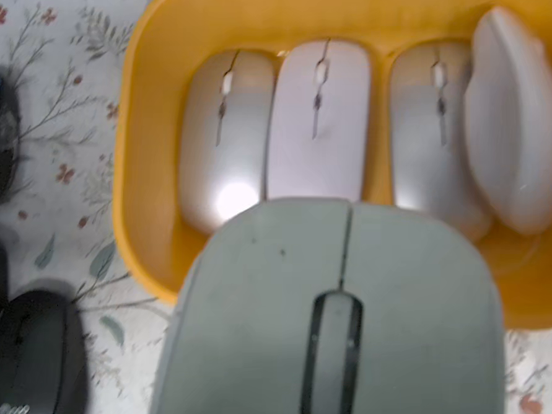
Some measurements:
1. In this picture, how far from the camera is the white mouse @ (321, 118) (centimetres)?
24.0 centimeters
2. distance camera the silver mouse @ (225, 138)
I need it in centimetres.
25.4 centimeters
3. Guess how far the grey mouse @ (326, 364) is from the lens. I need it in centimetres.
6.8 centimeters
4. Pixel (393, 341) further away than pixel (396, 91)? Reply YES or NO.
NO
